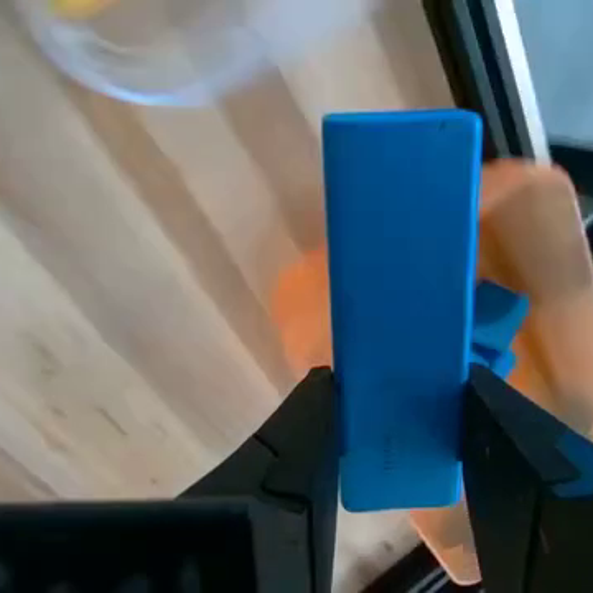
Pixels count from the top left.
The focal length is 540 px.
How wide is the blue bar block at 402,157 from the gripper's point of view (centimetres)?

Approx. 2.3 cm

Could you estimate how far the blue bar block at 402,157 is from the camera (centimetres)?

Approx. 7.7 cm

